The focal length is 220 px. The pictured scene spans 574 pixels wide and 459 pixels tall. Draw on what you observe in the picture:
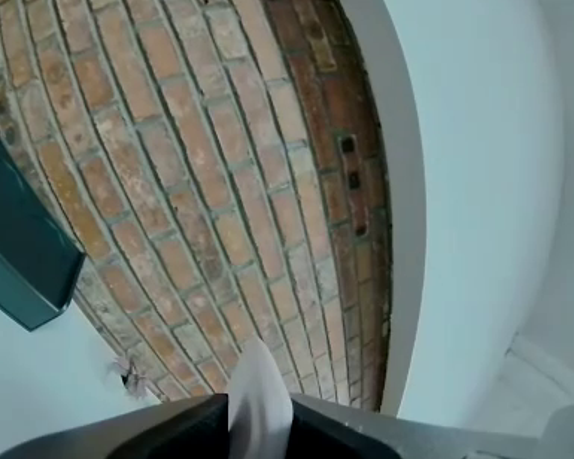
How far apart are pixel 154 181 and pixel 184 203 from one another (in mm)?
65

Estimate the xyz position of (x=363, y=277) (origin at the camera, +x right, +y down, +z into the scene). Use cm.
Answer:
(20.7, 12.5, 59.5)

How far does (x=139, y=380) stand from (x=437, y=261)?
66.3 centimetres

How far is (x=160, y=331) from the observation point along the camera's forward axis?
15.70 inches

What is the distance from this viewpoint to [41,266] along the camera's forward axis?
193mm

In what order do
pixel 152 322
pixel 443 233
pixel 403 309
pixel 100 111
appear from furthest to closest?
pixel 403 309
pixel 443 233
pixel 152 322
pixel 100 111

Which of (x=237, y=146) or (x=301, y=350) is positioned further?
(x=301, y=350)

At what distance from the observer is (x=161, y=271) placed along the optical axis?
383 millimetres

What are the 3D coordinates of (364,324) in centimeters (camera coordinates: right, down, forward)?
(24.6, 28.1, 64.5)

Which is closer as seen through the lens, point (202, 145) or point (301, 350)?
point (202, 145)

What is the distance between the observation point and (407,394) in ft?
2.092

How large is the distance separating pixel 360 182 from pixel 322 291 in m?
0.273

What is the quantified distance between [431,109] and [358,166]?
192 mm

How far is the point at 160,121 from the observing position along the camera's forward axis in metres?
0.339

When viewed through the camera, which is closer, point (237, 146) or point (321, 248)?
point (237, 146)

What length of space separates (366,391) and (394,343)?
0.325 meters

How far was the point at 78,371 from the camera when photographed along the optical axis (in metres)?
0.220

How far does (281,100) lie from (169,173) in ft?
0.810

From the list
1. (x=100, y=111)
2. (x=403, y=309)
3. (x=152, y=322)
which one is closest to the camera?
(x=100, y=111)

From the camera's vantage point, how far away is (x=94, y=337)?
30.8 centimetres

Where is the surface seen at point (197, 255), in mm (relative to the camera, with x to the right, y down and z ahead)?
(-171, 47, 407)

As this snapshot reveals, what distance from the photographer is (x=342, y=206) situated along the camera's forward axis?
1.705 feet

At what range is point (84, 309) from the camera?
0.321m
